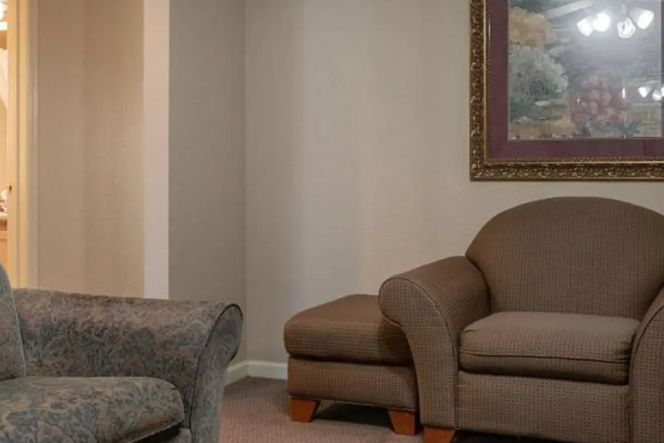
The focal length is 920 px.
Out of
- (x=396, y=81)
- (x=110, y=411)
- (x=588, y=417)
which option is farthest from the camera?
(x=396, y=81)

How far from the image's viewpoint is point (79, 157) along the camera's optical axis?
4954 mm

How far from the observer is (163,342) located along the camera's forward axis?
2.31 m

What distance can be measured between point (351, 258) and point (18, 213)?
188 centimetres

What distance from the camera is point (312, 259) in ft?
14.7

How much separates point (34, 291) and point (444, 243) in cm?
212

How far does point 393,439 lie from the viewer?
3410 millimetres

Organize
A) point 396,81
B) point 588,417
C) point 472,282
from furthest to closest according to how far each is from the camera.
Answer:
point 396,81
point 472,282
point 588,417

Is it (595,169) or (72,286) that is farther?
(72,286)

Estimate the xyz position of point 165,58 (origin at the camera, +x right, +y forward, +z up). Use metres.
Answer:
(-0.72, 4.02, 0.70)

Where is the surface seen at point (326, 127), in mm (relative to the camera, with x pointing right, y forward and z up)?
(-26, 4437, 447)

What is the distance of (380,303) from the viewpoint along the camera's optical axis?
128 inches

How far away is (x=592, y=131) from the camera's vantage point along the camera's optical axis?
3868 millimetres

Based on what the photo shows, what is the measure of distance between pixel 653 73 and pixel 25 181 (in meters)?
3.18

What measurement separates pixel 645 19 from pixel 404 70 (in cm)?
107

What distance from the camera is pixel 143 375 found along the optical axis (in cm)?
232

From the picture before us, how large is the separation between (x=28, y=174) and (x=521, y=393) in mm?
2988

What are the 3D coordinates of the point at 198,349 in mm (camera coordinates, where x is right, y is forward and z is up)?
(-333, 2291, -321)

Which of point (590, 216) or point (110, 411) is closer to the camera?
point (110, 411)

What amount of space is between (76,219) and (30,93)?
703mm

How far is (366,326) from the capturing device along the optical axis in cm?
346

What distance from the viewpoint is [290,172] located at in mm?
4522
